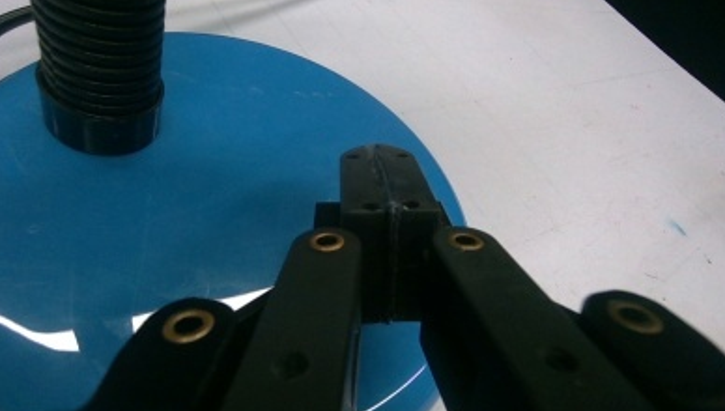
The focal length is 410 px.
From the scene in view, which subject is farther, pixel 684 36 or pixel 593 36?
pixel 684 36

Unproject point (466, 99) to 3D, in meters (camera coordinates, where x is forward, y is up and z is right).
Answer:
(0.230, 0.059, 0.058)

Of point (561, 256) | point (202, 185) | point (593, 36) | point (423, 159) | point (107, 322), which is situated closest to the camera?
point (107, 322)

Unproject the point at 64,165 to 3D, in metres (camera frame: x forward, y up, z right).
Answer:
(0.088, 0.009, -0.066)

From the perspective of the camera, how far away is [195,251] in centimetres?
8.9

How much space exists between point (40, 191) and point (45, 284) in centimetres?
2.2

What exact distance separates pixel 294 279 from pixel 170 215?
0.04 m

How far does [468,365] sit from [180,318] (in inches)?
1.76

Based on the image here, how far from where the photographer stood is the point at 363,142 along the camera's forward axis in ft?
0.44

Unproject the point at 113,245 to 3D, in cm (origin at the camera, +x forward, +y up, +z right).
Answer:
(8.3, -0.8, -5.2)

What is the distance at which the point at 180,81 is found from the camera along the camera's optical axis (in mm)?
117

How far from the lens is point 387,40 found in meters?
0.23

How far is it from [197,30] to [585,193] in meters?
0.21

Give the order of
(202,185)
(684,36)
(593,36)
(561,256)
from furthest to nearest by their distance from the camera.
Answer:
(684,36) → (593,36) → (561,256) → (202,185)

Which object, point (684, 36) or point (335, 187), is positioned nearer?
point (335, 187)

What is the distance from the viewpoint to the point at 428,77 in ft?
0.75

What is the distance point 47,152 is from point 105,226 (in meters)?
0.02

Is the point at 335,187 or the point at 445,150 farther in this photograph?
the point at 445,150

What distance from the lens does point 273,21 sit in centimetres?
19.9

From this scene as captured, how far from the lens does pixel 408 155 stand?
0.11 meters

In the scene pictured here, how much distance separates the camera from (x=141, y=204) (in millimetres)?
90

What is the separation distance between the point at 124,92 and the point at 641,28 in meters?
0.62

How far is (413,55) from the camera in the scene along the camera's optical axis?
0.774 feet
